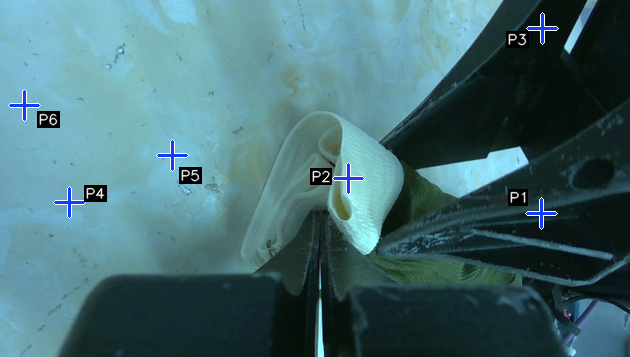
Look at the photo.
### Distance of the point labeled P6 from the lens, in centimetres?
About 9.6 centimeters

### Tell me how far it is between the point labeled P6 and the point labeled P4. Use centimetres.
About 3.2 centimeters

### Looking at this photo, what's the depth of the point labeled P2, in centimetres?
About 11.9 centimeters

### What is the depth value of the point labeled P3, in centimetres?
About 10.9 centimeters

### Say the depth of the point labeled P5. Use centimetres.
About 12.2 centimeters

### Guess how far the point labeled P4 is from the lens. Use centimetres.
About 10.2 centimeters

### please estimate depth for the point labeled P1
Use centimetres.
About 10.5 centimeters

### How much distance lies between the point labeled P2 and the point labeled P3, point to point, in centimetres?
About 8.4 centimeters

